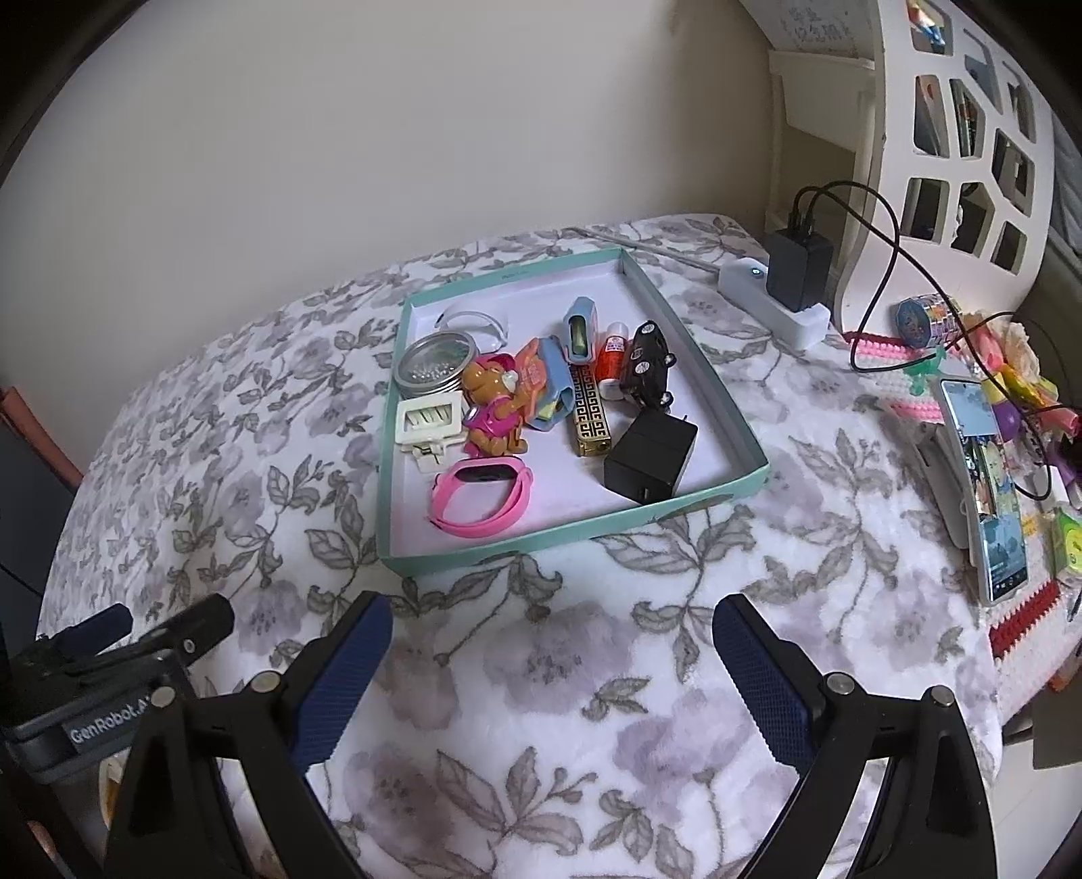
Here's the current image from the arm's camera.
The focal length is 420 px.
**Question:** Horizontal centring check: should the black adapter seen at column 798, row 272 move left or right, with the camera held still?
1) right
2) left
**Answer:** 2)

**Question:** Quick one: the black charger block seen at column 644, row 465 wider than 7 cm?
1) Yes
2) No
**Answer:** 2)

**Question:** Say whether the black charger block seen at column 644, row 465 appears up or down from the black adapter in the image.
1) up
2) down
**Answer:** 2)

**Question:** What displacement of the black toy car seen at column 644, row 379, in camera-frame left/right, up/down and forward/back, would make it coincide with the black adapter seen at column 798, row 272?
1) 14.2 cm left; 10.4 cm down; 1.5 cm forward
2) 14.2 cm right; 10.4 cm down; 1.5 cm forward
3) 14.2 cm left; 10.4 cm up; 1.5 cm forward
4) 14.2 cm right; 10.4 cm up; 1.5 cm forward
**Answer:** 4)

